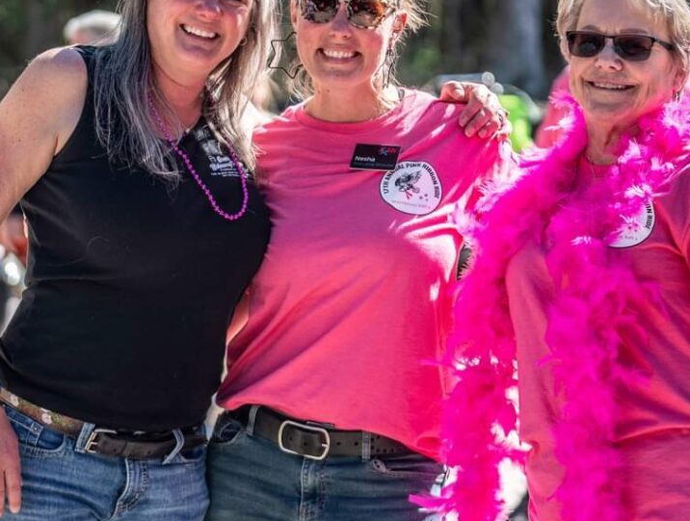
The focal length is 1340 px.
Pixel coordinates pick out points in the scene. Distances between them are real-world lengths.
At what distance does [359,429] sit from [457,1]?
2473 centimetres

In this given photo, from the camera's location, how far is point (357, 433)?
288cm

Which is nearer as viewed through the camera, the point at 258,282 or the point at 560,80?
the point at 258,282

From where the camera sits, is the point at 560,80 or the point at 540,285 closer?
the point at 540,285

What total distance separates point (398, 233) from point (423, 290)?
0.44 ft

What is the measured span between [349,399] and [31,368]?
26.0 inches

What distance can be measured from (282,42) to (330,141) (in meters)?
0.41

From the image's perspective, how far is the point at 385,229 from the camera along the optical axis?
9.42 ft

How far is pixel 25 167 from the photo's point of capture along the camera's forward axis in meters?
2.69

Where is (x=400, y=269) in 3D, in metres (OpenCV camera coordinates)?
(0.12, 0.02, 2.85)

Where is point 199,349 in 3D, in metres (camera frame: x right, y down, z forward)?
(-0.30, 0.18, 2.79)

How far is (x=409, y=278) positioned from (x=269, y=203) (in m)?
0.37

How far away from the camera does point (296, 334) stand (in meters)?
2.90

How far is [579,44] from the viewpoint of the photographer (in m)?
2.74

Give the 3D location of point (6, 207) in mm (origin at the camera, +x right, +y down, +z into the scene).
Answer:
(-690, -108, 2732)

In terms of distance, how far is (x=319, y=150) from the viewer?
305 centimetres

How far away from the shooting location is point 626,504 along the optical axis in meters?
2.56

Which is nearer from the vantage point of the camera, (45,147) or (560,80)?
(45,147)

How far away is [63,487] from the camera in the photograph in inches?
105

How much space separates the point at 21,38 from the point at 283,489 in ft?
76.3

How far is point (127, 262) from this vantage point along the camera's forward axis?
268 centimetres
